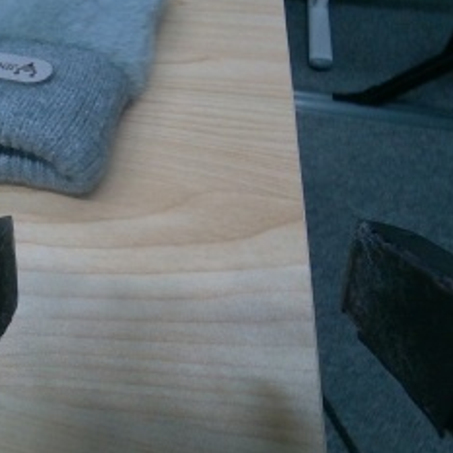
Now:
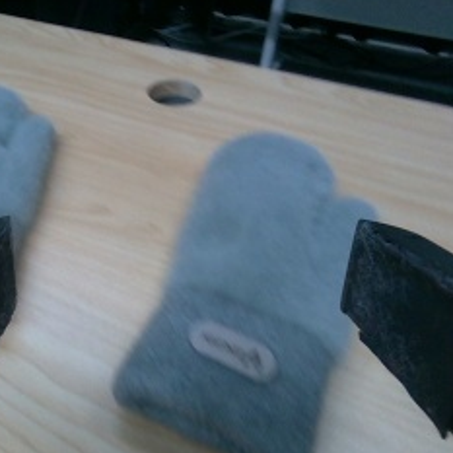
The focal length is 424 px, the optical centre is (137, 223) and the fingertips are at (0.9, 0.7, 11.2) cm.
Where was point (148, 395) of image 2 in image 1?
out of view
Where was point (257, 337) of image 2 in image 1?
[33, 55]
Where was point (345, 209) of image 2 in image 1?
out of view
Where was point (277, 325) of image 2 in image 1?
[56, 47]
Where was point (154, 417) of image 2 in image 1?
out of view
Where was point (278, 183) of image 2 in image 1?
out of view
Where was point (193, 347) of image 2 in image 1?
out of view
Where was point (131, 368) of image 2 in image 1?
out of view
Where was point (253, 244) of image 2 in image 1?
out of view
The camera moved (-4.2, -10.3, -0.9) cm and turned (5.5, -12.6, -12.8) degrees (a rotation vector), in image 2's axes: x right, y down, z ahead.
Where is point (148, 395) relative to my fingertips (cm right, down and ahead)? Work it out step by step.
Same point in image 1: out of view, so can't triangulate
Depth by eye: about 17.1 cm
Right of the camera = (x - centre x) * depth / focal length = (148 - 137) * 17.1 / 424 = 0.4 cm
Down from the camera = (y - centre y) * depth / focal length = (395 - 223) * 17.1 / 424 = 6.9 cm
Offset = (right, down, depth) - fingertips = (0.4, 6.9, 17.1) - (0.9, 0.7, 11.2) = (-0.5, 6.2, 5.9) cm
Between the fingers? no
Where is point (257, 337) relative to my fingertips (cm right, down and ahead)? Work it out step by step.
Same point in image 1: (33, 55)
Lens distortion: small
With the camera's turn undone = (33, 55) rotated by (-5.5, 12.6, 12.8) degrees = (162, 95)
Shift in y = 95 - 337 = -242 px
Pixels from centre = 95 - 223 = -128 px
Depth = (focal length * move down - pixels from centre * move ahead) / shift = (424 * (-10.3) - (-128) * (-0.9)) / (-242) = (-4367.2 - 115.2) / (-242) = -4482.4 / (-242) = 18.5 cm
Right of the camera = (x - centre x) * depth / focal length = (257 - 137) * 18.5 / 424 = 5.2 cm
Down from the camera = (y - centre y) * depth / focal length = (337 - 223) * 18.5 / 424 = 5.0 cm
Offset = (right, down, depth) - fingertips = (5.2, 5.0, 18.5) - (0.9, 0.7, 11.2) = (4.3, 4.3, 7.3) cm
Between the fingers? no
